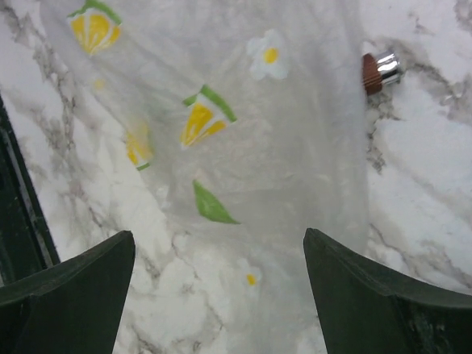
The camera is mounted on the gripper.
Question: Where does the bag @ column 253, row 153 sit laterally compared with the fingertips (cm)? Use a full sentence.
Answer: Compared with the fingertips, the bag @ column 253, row 153 sits off to the side by 2.5cm right.

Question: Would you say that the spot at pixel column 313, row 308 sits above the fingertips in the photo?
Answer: No.

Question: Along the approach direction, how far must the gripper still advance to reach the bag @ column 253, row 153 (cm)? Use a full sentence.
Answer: The forward distance from the fingertips along the gripper's pointing direction to the bag @ column 253, row 153 is 10.9cm.

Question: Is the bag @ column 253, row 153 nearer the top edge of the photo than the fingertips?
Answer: Yes.

